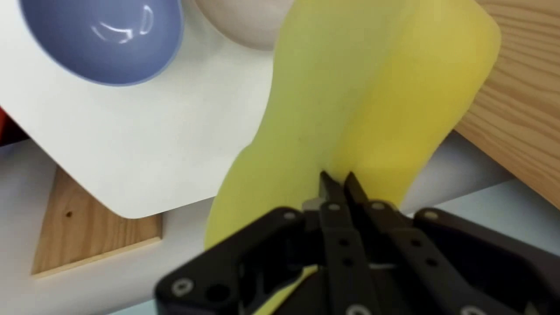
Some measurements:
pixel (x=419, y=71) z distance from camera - 150 mm.
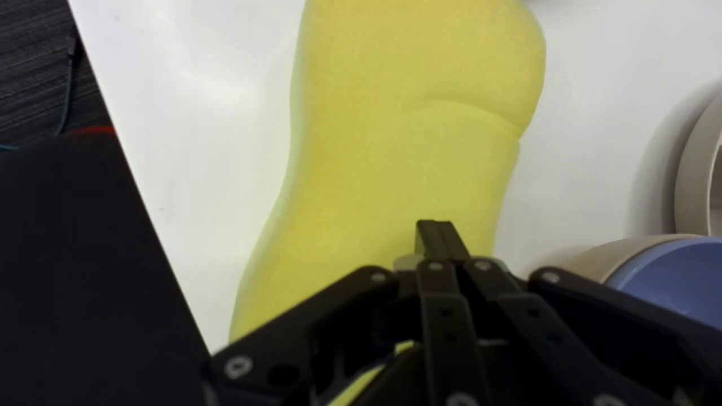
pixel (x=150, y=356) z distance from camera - 509 mm.
